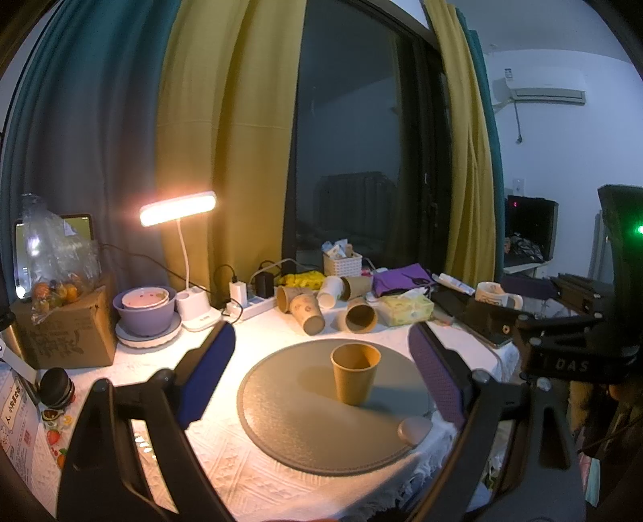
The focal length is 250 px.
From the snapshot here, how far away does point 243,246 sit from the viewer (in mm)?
645

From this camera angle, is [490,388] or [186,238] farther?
[186,238]

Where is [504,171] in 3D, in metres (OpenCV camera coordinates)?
(1.550, -0.745, 1.542)

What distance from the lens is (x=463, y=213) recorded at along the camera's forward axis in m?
1.107

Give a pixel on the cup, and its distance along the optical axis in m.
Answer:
[356, 372], 0.297 m

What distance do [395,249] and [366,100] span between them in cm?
84.3

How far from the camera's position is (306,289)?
0.674 m

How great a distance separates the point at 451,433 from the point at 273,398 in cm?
27.9

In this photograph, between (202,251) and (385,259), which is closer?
(202,251)

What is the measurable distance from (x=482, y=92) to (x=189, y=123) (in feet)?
4.986

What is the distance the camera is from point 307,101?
805 mm

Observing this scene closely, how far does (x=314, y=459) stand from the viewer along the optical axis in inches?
8.97

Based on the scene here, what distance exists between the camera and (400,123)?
3.973 ft

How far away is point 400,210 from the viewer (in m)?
1.332

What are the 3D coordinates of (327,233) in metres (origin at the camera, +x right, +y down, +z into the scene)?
(0.031, -0.107, 1.000)

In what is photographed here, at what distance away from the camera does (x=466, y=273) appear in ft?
3.705

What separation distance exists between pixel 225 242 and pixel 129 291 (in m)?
0.291

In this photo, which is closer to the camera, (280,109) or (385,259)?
(280,109)
